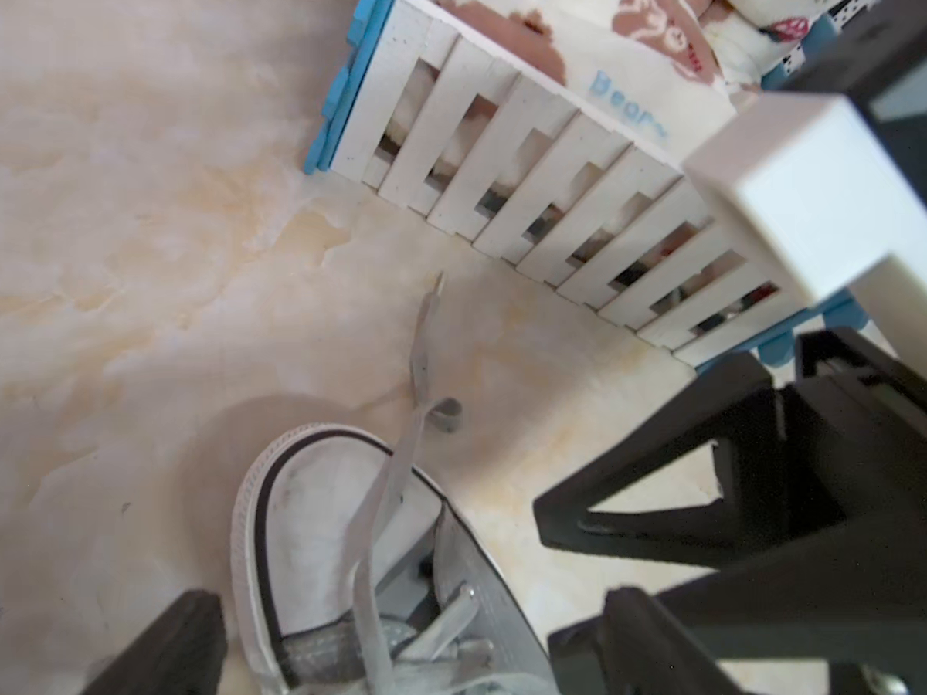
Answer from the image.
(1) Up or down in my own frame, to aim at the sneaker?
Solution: In the camera picture, the vertical way to aim at the sneaker is down.
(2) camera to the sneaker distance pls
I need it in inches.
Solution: The depth at the sneaker is 6.3 inches.
